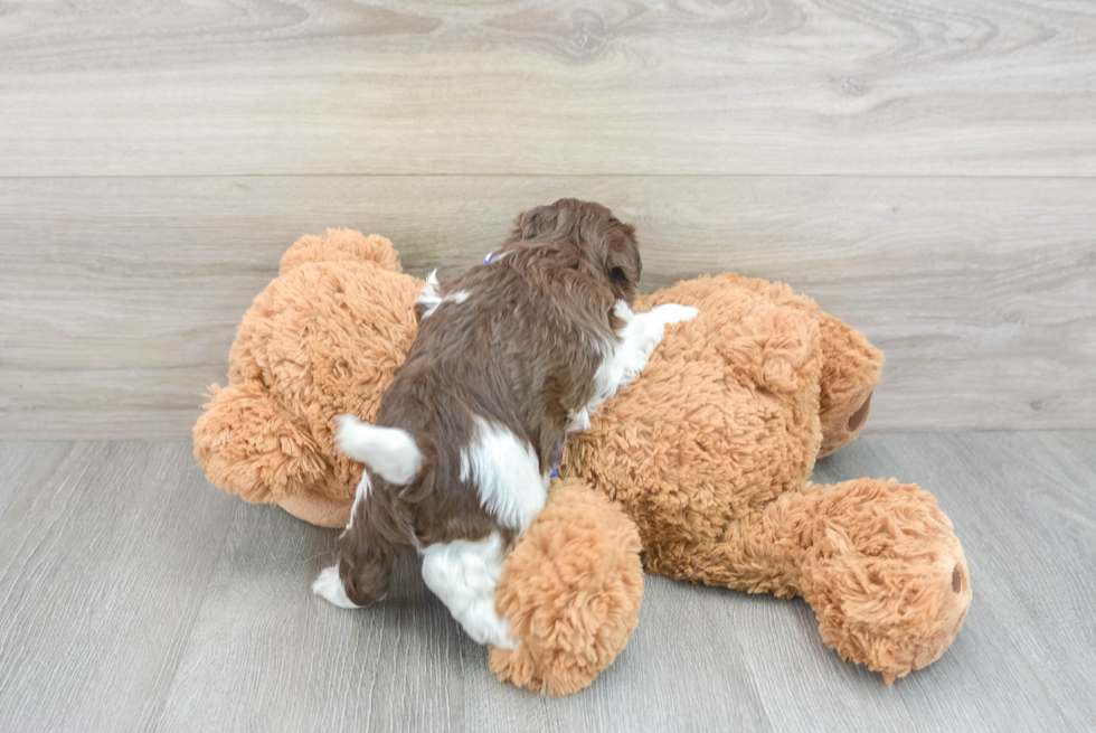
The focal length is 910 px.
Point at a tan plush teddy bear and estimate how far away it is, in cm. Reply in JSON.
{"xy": [636, 454], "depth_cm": 54.2}
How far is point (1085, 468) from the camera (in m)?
0.713
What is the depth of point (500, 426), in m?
0.484
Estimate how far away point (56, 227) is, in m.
0.644
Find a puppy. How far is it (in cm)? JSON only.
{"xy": [493, 407], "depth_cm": 48.4}
